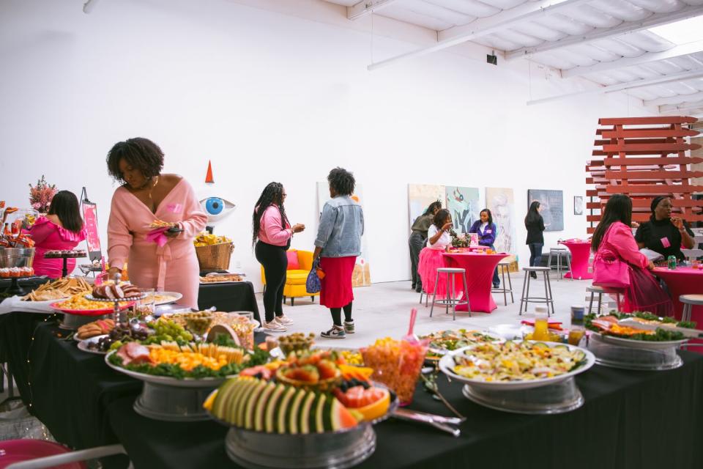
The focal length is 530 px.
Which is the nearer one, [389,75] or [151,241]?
[151,241]

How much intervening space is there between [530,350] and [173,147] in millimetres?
6801

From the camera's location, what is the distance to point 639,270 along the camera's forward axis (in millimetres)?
4449

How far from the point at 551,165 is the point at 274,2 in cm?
848

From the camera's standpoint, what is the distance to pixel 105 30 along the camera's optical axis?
6.96 m

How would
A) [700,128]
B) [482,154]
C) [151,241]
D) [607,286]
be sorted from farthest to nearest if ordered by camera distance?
[700,128] > [482,154] > [607,286] > [151,241]

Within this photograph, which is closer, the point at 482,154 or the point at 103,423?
the point at 103,423

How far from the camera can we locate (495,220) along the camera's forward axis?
11992 millimetres

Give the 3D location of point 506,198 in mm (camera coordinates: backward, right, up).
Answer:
(-12312, 3605, 827)

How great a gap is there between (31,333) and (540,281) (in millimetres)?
9570

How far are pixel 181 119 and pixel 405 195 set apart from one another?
4.58 m

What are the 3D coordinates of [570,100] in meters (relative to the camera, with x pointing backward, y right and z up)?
(-14.16, 5.87, 3.58)

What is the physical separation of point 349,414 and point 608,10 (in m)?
10.9

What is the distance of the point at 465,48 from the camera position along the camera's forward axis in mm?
11383

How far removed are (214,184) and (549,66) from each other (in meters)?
9.54

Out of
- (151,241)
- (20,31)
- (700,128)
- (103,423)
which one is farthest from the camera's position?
(700,128)

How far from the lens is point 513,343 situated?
1.70 m

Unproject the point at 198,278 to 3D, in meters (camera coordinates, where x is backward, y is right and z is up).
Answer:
(-2.89, -0.84, -0.24)

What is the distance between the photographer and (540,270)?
6.89 metres

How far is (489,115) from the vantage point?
11.9 m

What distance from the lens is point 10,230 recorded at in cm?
479

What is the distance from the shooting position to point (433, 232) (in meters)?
9.77
